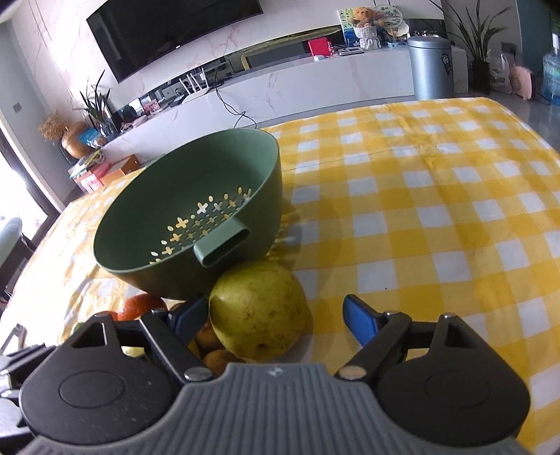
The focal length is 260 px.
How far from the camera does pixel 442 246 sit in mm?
182

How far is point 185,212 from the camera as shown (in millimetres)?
317

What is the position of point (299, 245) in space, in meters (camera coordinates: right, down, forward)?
(0.021, 0.008, 0.233)

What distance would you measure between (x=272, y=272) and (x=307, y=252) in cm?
7.3

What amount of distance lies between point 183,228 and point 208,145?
0.344ft

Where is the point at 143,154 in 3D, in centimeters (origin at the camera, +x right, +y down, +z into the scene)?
(-104.9, -65.0, 182.4)

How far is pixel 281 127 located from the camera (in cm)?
42.7

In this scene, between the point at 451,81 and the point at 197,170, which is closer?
the point at 197,170

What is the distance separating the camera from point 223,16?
1.181 meters

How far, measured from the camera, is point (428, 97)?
42.93 inches

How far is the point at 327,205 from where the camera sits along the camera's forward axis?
0.257 metres

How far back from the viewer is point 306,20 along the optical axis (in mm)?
1236

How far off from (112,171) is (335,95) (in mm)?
1752

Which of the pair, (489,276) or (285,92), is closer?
(489,276)

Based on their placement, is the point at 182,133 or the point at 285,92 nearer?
the point at 285,92

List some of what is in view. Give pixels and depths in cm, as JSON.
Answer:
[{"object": "silver bin", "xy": [429, 66], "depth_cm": 94.8}, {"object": "dark wall television", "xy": [168, 31], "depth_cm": 123.5}]

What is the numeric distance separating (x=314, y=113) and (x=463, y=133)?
129.8cm

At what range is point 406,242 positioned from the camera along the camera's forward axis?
19.7 centimetres
